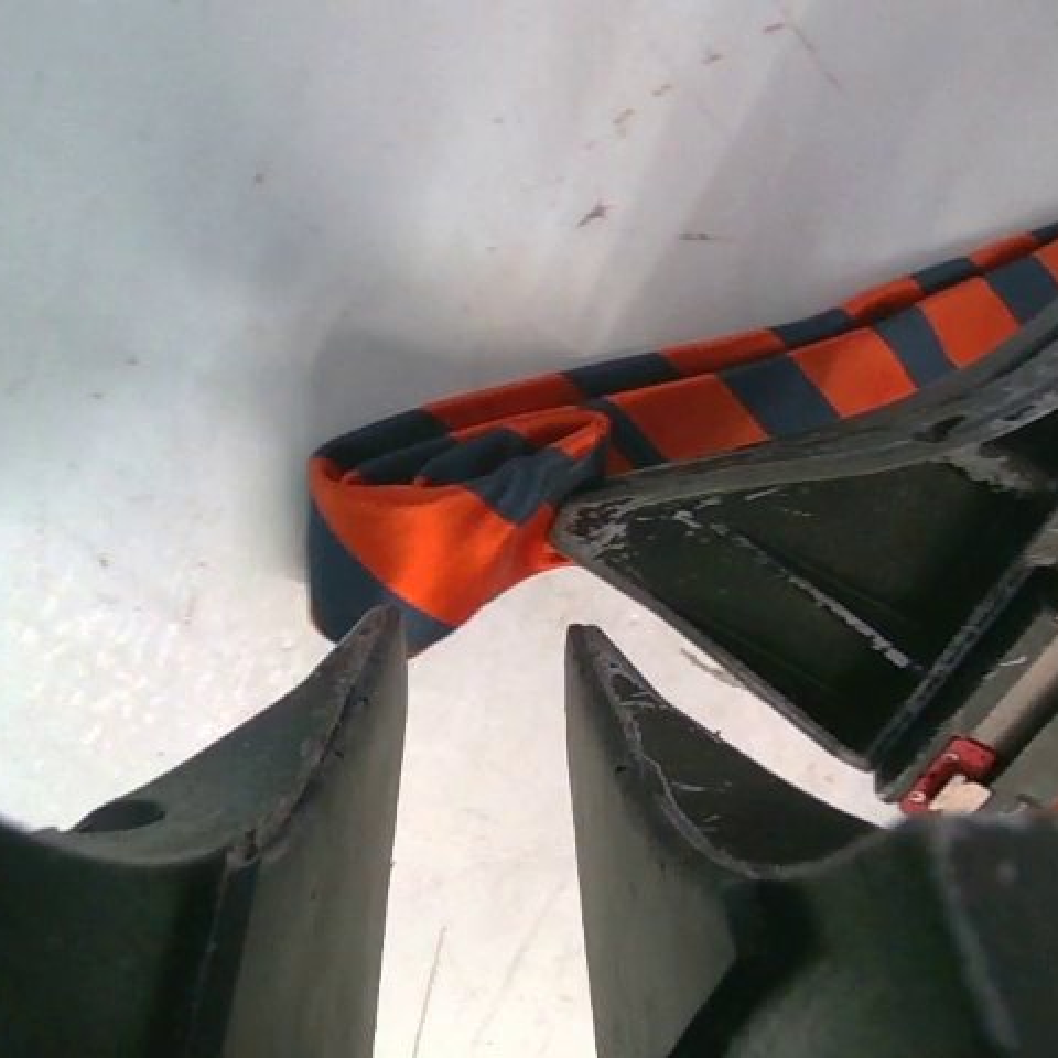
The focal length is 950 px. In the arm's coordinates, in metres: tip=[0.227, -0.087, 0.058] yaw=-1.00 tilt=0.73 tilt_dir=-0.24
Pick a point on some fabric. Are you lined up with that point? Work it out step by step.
Fabric: pixel (441, 486)
Spot straight below the gripper: (396, 580)
Offset right in the picture ≈ 0.013 m
Offset up in the picture ≈ 0.014 m
Picture right, in the arm's axes = (cos(yaw), sin(yaw)) = (cos(-1.00), sin(-1.00)) = (0.540, -0.841)
Picture up, in the arm's axes = (-sin(yaw), cos(yaw)) = (0.841, 0.540)
Move = offset right × picture right + offset up × picture up = 0.013 × (0.540, -0.841) + 0.014 × (0.841, 0.540) = (0.019, -0.003) m
Goal = tip + move = (0.227, -0.087) + (0.019, -0.003) = (0.246, -0.090) m
Length of the move = √(0.019² + (-0.003)²) = 0.019 m
Lined up (within 0.02 m)? 0.019 < 0.02, so yes
